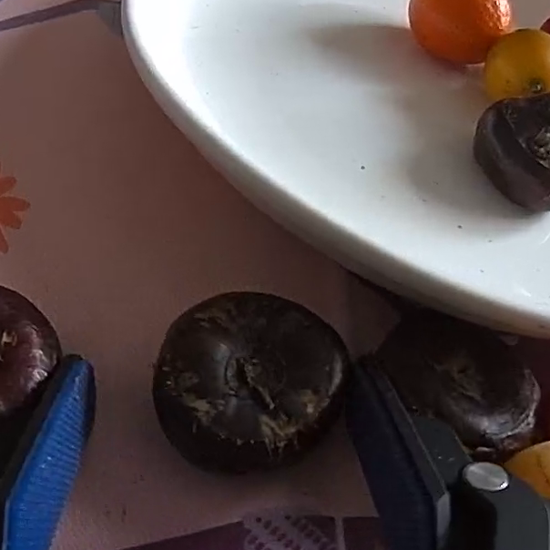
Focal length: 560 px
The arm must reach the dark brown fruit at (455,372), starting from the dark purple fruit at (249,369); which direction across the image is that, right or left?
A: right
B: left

A

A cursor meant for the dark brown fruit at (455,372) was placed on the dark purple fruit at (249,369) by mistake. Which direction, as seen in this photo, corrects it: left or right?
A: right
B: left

A

